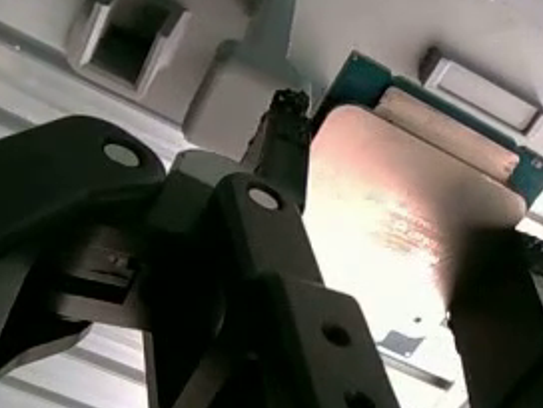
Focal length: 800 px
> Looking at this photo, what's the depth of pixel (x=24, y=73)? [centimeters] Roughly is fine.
I'd say 38 cm.
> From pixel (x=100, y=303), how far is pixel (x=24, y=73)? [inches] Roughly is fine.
About 12 in, straight-line.
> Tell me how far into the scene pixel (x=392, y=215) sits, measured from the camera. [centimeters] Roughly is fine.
Close to 15 cm.
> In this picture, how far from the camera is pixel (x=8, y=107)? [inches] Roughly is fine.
Maybe 15 in.
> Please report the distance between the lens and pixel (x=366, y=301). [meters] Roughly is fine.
Somewhere near 0.16 m.
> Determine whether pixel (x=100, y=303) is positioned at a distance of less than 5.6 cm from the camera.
no
